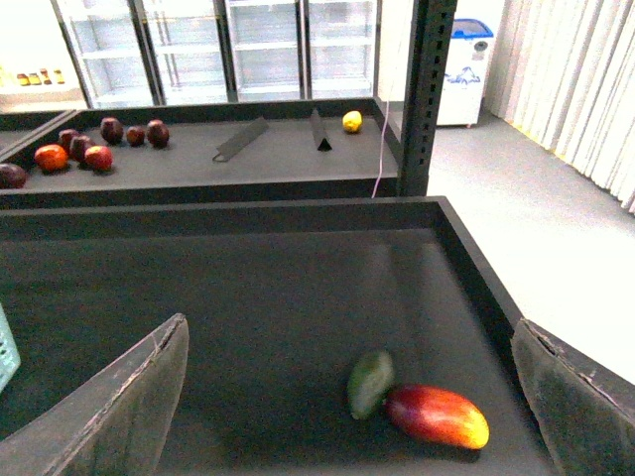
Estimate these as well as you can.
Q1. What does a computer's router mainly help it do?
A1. Connect to networks and the internet

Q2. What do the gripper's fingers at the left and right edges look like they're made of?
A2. They look like they're made of a dark, textured plastic or rubber.

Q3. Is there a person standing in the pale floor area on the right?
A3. No, nobody's there.

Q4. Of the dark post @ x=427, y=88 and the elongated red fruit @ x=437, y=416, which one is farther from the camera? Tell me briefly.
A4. The dark post lies farther out.

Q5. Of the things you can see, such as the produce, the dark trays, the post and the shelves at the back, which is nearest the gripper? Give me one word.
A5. Produce

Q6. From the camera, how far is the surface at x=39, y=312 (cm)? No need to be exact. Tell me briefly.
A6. 69 centimeters or so.

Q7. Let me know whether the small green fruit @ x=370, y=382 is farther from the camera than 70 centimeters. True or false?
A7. False.

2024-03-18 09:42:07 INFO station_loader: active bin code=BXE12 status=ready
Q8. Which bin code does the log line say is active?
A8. The active bin code is BXE12.

